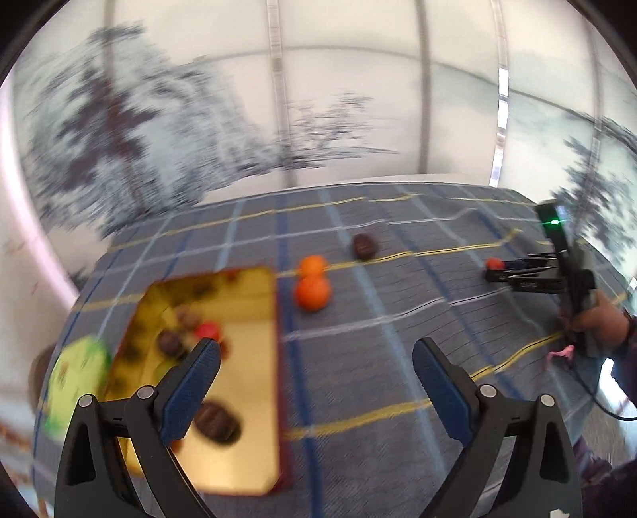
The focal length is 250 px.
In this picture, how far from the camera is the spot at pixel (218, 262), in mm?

376 millimetres.

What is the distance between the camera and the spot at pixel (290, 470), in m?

0.148 metres.

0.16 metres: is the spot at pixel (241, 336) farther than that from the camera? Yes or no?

Yes.

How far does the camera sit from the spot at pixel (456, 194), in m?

0.558 metres.

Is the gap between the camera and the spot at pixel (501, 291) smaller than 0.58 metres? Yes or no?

Yes.

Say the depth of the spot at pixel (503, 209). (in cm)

49.4 centimetres.

